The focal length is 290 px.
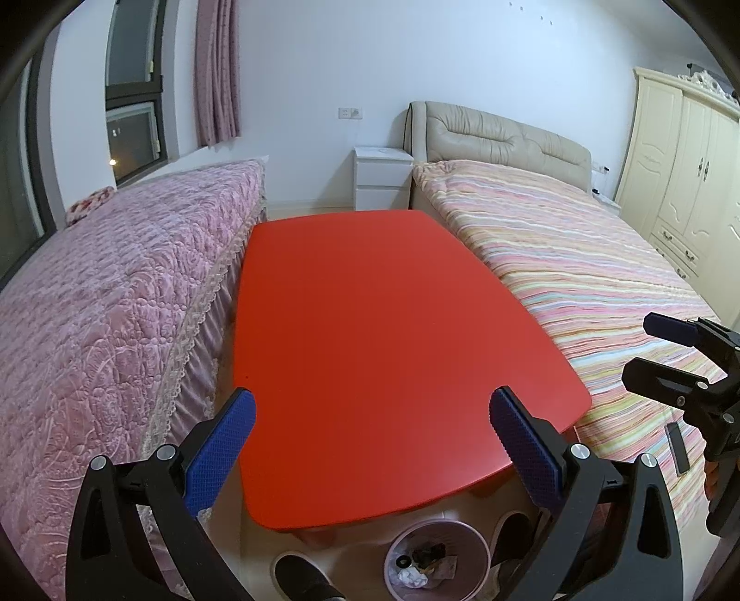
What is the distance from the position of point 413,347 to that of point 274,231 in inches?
19.43

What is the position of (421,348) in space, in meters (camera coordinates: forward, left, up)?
(0.425, -0.073, -0.053)

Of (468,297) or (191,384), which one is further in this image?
(468,297)

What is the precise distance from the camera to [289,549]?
50.3 cm

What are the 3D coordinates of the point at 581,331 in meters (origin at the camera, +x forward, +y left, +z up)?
(0.551, -0.501, -0.044)

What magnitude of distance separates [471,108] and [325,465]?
227.0 cm

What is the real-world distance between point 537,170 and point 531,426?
2.21 m

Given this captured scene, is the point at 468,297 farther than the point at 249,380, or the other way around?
the point at 468,297

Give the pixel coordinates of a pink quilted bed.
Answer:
(116, 287)

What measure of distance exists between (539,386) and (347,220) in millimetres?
624

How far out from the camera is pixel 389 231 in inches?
28.16

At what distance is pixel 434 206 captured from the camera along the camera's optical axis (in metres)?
1.23

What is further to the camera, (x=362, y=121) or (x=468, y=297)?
(x=362, y=121)

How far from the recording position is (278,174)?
1.86 meters

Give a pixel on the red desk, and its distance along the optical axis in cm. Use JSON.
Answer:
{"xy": [370, 301], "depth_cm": 50.2}

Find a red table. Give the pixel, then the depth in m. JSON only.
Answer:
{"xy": [370, 333], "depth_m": 0.443}

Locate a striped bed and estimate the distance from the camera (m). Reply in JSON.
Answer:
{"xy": [578, 259], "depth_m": 0.842}

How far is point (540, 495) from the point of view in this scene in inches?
2.43

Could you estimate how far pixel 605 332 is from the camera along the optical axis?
1.817 feet

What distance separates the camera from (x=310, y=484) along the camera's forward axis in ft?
0.87

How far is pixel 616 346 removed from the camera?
1.706 feet
